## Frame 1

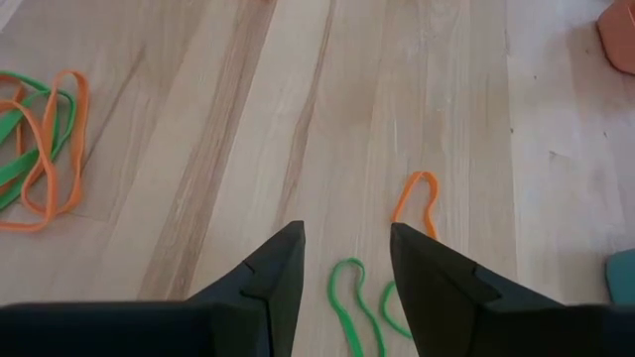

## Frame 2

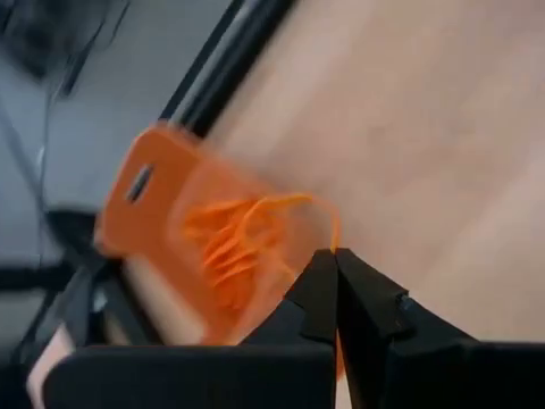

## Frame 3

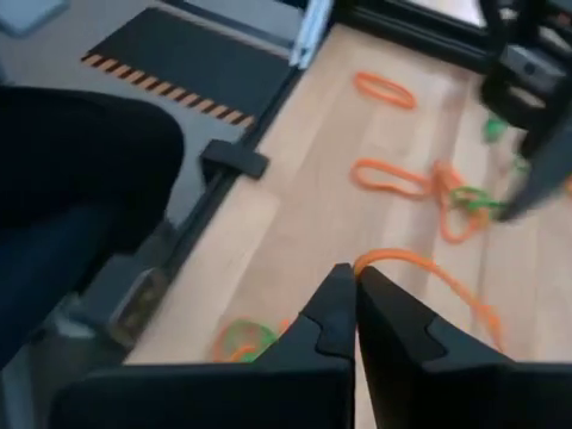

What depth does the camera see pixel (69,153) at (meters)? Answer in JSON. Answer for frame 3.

{"estimate_m": 0.558}

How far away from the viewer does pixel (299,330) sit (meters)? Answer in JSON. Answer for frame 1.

{"estimate_m": 0.186}

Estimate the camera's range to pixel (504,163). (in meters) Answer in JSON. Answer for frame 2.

{"estimate_m": 0.191}

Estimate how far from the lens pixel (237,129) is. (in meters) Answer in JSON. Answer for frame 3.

{"estimate_m": 1.404}

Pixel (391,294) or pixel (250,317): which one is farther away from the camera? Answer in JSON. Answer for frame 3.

{"estimate": "pixel (250,317)"}

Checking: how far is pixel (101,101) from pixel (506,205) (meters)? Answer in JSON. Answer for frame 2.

{"estimate_m": 2.202}

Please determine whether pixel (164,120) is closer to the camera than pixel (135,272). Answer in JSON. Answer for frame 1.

{"estimate": false}

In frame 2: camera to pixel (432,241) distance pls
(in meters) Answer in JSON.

{"estimate_m": 0.206}

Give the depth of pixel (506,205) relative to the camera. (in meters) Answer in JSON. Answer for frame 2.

{"estimate_m": 0.188}

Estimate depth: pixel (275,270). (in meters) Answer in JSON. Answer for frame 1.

{"estimate_m": 0.070}

